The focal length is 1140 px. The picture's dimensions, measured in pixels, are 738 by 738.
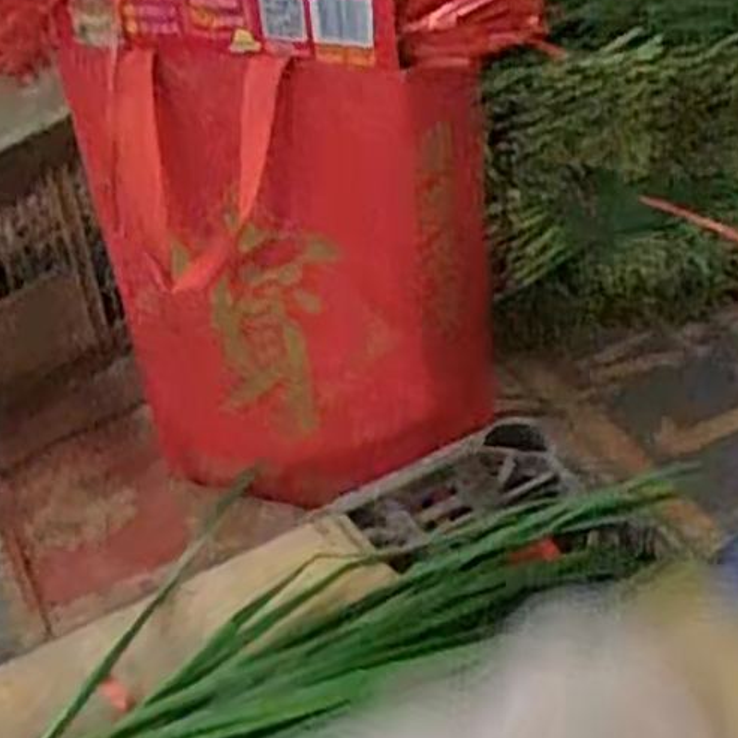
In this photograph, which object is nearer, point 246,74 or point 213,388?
point 246,74

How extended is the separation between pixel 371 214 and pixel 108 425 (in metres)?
0.417

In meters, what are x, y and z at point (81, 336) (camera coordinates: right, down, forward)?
(-0.279, -0.032, 1.114)

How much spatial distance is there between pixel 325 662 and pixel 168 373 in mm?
505

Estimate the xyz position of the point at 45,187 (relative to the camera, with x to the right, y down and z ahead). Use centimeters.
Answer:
(-29.3, -16.4, 103.8)

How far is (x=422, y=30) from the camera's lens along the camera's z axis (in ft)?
2.258

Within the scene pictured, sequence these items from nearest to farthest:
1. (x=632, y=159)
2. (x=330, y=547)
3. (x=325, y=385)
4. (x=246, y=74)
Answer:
(x=330, y=547) → (x=246, y=74) → (x=325, y=385) → (x=632, y=159)

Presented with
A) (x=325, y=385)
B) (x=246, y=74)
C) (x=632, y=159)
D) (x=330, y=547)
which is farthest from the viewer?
(x=632, y=159)

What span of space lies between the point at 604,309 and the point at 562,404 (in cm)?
13.9

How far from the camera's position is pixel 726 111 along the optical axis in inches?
42.67

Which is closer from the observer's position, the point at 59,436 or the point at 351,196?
the point at 351,196

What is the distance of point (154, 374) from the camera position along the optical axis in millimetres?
954

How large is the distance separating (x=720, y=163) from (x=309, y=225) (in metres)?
0.474

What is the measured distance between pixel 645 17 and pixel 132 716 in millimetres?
807

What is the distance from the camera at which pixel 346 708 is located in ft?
1.523

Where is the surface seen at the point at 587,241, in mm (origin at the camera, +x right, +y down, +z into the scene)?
(206, -120, 1073)

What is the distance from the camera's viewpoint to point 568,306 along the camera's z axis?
3.581 feet

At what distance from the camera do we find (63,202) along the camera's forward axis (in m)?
1.062

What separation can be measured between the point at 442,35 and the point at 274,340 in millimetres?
313

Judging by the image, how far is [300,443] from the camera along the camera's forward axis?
982mm

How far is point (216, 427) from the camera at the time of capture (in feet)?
3.222

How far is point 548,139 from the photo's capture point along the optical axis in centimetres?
100.4
